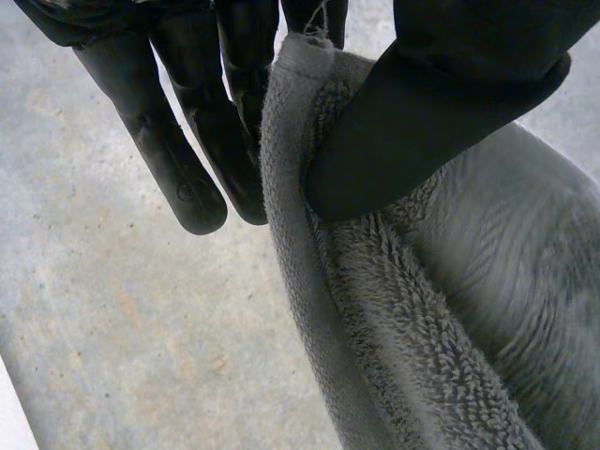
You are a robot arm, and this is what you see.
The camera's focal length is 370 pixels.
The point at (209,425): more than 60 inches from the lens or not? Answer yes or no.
no

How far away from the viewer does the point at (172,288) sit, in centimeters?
about 73.6 centimeters

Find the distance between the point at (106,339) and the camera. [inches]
about 27.2 inches

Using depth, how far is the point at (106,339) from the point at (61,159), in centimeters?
about 39.7 centimeters

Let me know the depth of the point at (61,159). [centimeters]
about 78.2 centimeters

